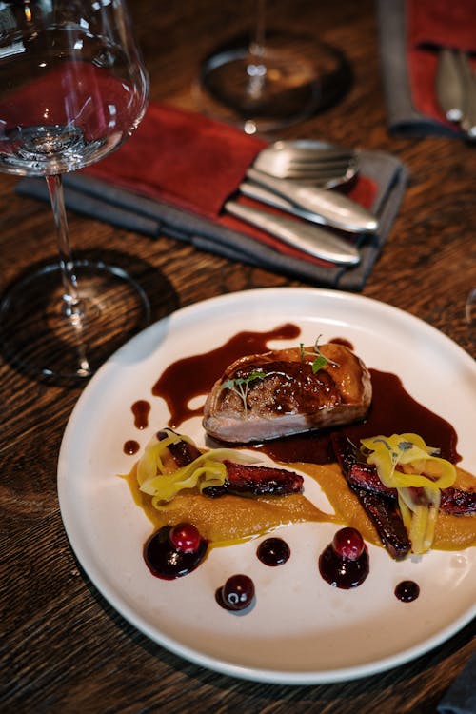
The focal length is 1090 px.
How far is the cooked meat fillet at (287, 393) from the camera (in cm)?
62.0
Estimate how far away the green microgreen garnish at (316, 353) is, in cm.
63.2
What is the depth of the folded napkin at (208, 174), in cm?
77.0
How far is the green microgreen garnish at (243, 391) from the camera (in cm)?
61.7
